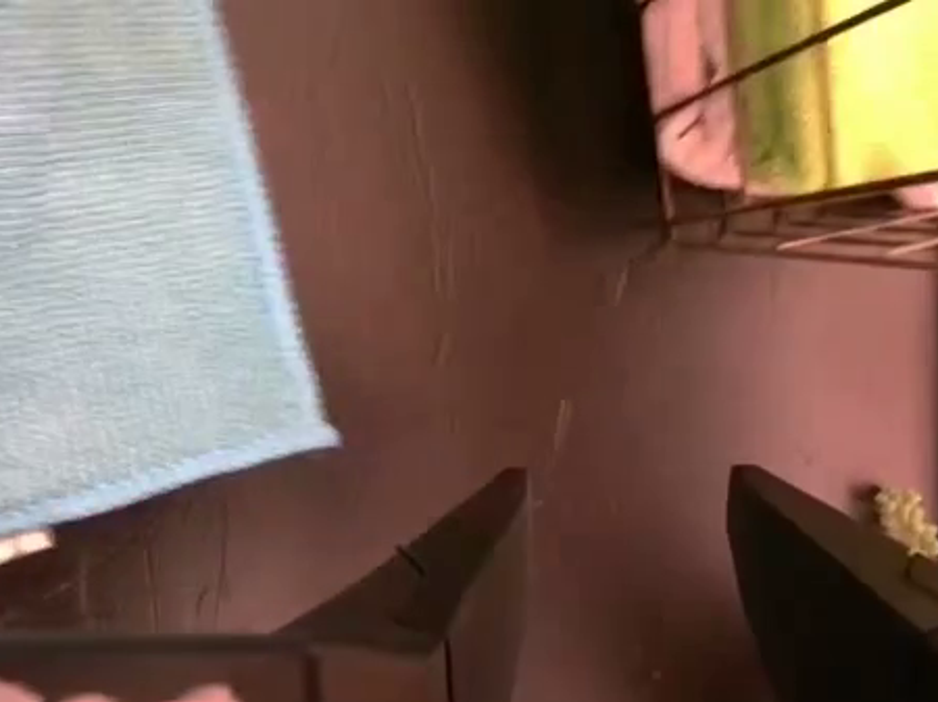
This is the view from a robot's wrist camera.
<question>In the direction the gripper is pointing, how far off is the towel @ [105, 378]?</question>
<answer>1.8 centimetres</answer>
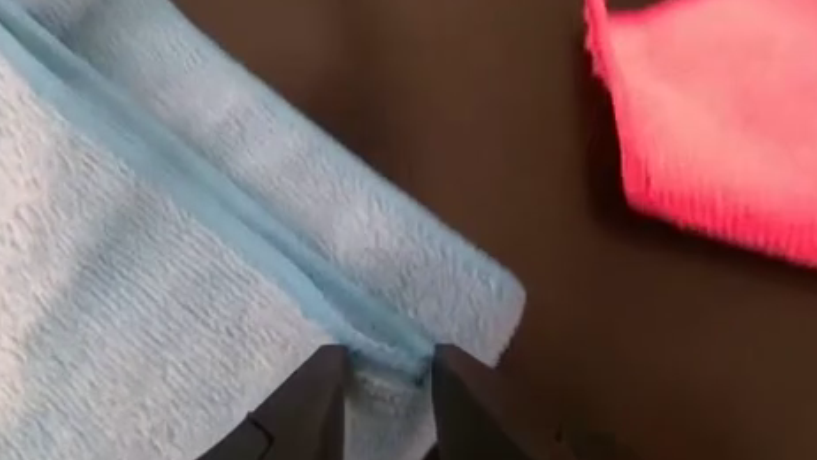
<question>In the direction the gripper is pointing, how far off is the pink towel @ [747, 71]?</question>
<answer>3.0 centimetres</answer>
